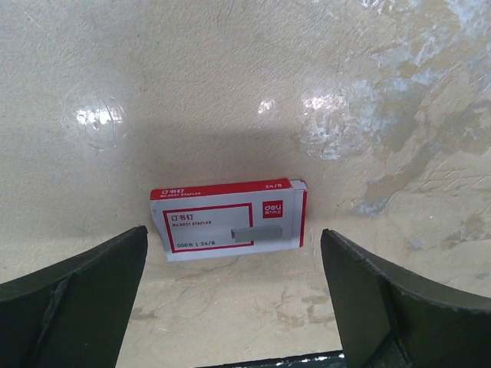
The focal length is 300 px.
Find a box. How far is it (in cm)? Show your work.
Location: (235, 218)
Endpoints: (156, 226), (305, 213)
Apparent size = sqrt((305 - 156)^2 + (226 - 213)^2) = 150 px
Real size: about 7.4 cm
Depth = focal length * real size / apparent size = 300 * 7.4 / 150 = 14.8 cm
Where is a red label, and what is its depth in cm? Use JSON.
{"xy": [273, 207], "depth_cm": 14.7}
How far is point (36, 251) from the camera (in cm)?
16.0
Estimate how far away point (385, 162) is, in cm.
15.3
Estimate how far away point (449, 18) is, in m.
0.12
